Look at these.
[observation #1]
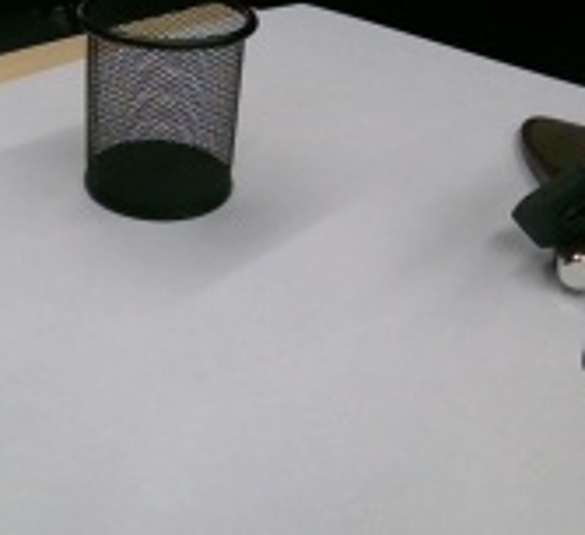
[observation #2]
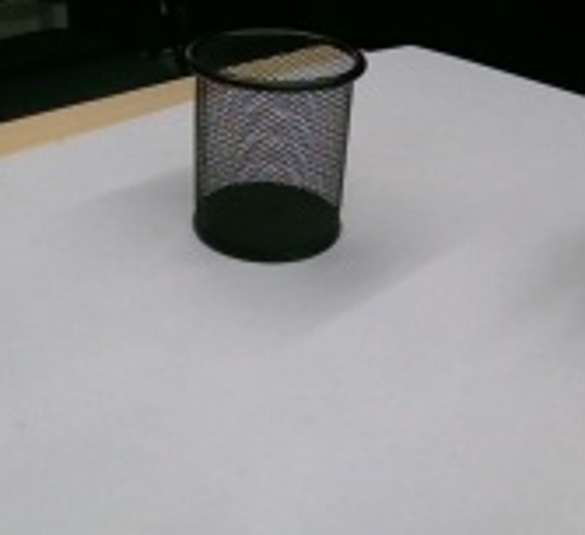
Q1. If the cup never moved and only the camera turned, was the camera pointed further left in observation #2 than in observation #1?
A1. yes

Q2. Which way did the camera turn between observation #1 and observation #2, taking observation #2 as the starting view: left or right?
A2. right

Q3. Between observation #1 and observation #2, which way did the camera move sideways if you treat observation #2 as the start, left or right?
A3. right

